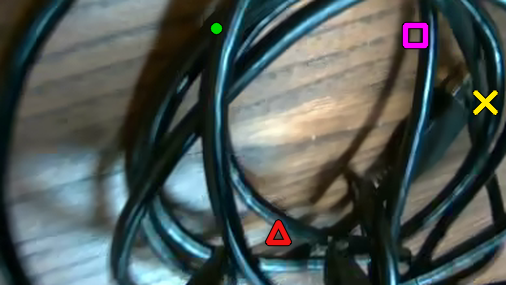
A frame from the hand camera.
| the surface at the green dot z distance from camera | 3.2 inches. |
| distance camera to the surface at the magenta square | 4.5 inches. |
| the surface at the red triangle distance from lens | 5.4 inches. |
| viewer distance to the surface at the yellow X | 5.2 inches. |
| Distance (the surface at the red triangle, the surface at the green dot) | 3.1 inches. |
